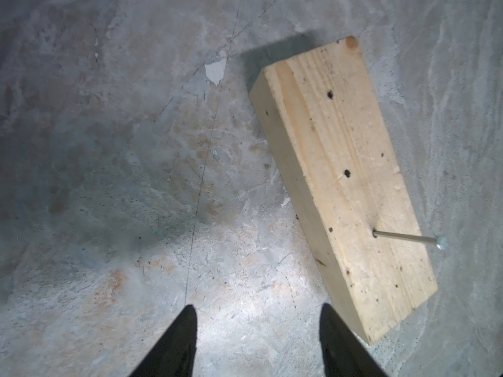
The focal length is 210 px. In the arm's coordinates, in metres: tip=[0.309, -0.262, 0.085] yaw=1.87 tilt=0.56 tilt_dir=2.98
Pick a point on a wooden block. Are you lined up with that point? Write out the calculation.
Wooden block: at (312, 93)
Spot straight below the gripper: (231, 262)
Error right in the picture ≈ 0.048 m
Error up in the picture ≈ 0.113 m
Picture right, in the arm's axes = (cos(yaw), sin(yaw)) = (cos(1.87), sin(1.87)) = (-0.295, 0.956)
Picture up, in the arm's axes = (-sin(yaw), cos(yaw)) = (-0.956, -0.295)
Move = error right · picture right + error up · picture up = 0.048 · (-0.295, 0.956) + 0.113 · (-0.956, -0.295) = (-0.122, 0.013) m
New position = tip + move = (0.309, -0.262) + (-0.122, 0.013) = (0.187, -0.249) m
Distance to move = √((-0.122)² + 0.013²) = 0.123 m
Lined up (within 0.02 m)? 0.123 ≥ 0.02, so no
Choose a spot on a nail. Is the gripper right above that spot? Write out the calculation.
Nail: at (409, 238)
Spot straight below the gripper: (231, 262)
Error right in the picture ≈ 0.098 m
Error up in the picture ≈ 0.024 m
Picture right, in the arm's axes = (cos(yaw), sin(yaw)) = (cos(1.87), sin(1.87)) = (-0.295, 0.956)
Picture up, in the arm's axes = (-sin(yaw), cos(yaw)) = (-0.956, -0.295)
Move = error right · picture right + error up · picture up = 0.098 · (-0.295, 0.956) + 0.024 · (-0.956, -0.295) = (-0.052, 0.087) m
New position = tip + move = (0.309, -0.262) + (-0.052, 0.087) = (0.257, -0.175) m
Distance to move = √((-0.052)² + 0.087²) = 0.101 m
Lined up (within 0.02 m)? 0.101 ≥ 0.02, so no
